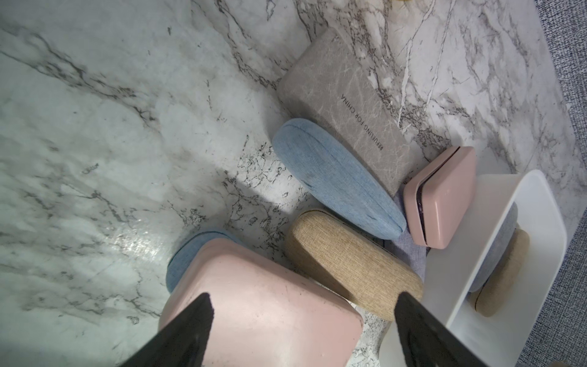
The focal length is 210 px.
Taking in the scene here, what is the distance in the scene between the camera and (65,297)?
0.153 meters

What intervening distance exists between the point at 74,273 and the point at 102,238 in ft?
0.097

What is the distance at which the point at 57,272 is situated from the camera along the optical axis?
0.489 feet

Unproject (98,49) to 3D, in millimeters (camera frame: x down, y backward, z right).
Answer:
(-88, -140, -137)

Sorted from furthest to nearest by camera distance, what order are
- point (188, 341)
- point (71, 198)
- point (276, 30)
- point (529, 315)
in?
1. point (529, 315)
2. point (276, 30)
3. point (71, 198)
4. point (188, 341)

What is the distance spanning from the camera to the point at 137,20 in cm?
14.6

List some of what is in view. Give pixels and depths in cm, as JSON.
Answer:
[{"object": "pink case", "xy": [254, 310], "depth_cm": 14.1}]

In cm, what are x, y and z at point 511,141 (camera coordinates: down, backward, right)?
(-7.5, -36.2, 37.7)

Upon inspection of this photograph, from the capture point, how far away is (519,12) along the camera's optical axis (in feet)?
1.033

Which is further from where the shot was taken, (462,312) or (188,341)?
(462,312)

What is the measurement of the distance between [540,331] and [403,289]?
0.751 metres

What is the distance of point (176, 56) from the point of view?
15.7 cm

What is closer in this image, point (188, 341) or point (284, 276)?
point (188, 341)

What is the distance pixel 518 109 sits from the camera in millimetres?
355

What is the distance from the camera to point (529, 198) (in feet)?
1.041

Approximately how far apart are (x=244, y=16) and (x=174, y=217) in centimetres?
16.9

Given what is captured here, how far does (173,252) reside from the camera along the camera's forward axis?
0.581 ft

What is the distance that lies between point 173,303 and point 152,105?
133mm
